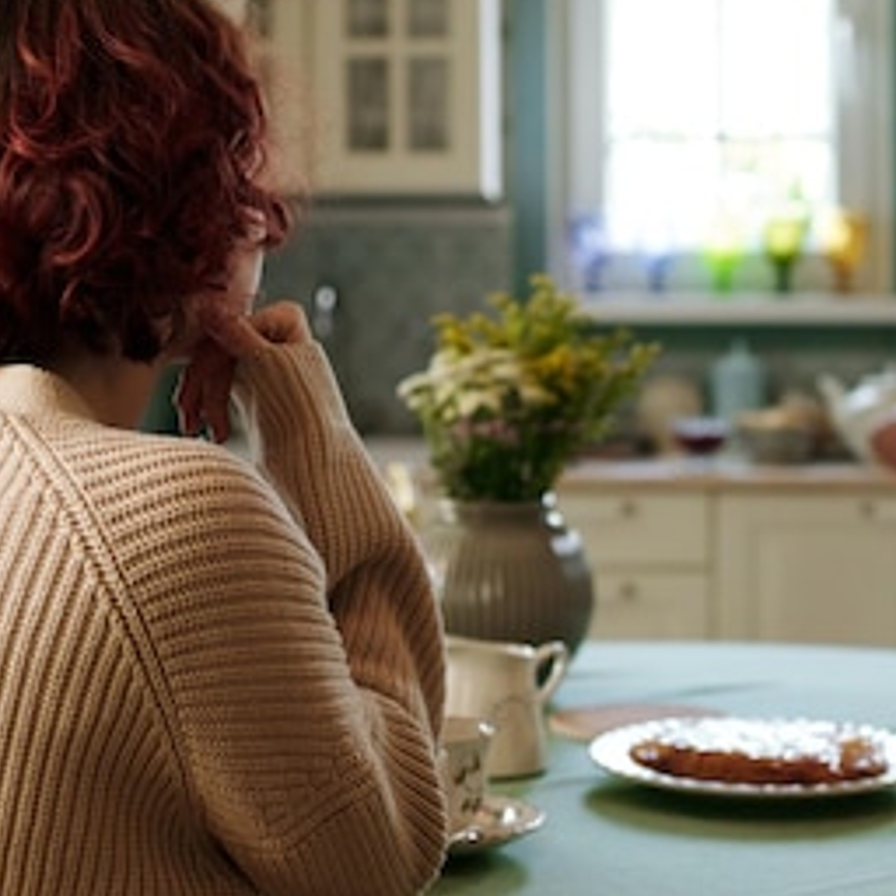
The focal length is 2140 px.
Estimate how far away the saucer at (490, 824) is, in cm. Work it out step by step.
Opposite edges: (448, 857), (540, 809)
Real span ~ 7.9 cm
Apparent span = sqrt((540 - 448)**2 + (857 - 809)**2) = 104 px
Distance from the camera = focal length * real span / apparent span = 2140 * 7.9 / 104 = 162.6 cm
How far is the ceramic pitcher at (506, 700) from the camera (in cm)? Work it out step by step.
Opposite edges: (506, 642), (506, 781)
Real span ~ 12.1 cm
Apparent span = 781 - 642 = 139 px
Distance from the camera = focal length * real span / apparent span = 2140 * 12.1 / 139 = 186.3 cm
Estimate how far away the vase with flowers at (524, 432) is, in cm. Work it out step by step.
Opposite edges: (548, 278), (462, 637)
Real span ~ 37.0 cm
Apparent span = sqrt((548 - 462)**2 + (637 - 278)**2) = 369 px
Distance from the camera = focal length * real span / apparent span = 2140 * 37.0 / 369 = 214.6 cm
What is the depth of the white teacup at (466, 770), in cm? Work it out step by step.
Opposite edges: (465, 716), (454, 839)
Real span ~ 9.4 cm
Apparent span = sqrt((465 - 454)**2 + (839 - 716)**2) = 123 px
Distance from the camera = focal length * real span / apparent span = 2140 * 9.4 / 123 = 163.5 cm
